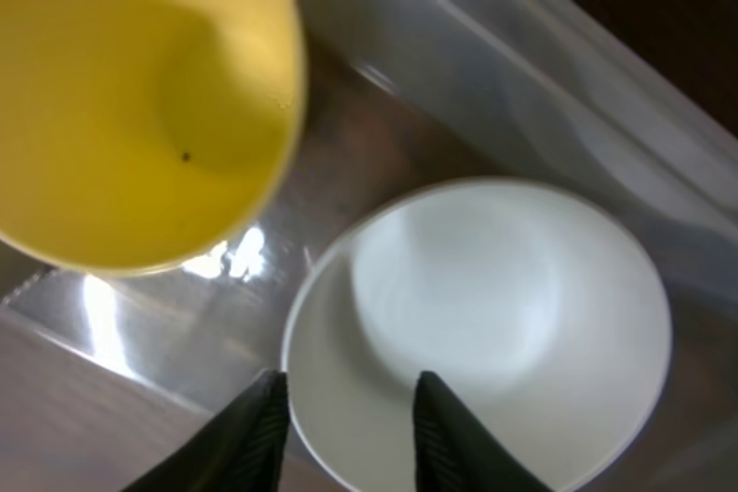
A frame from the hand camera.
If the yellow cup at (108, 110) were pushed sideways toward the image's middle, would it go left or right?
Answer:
right
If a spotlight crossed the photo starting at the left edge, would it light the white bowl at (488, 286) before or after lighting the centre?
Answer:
after
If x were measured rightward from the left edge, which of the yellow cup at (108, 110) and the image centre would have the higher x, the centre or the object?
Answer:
the centre
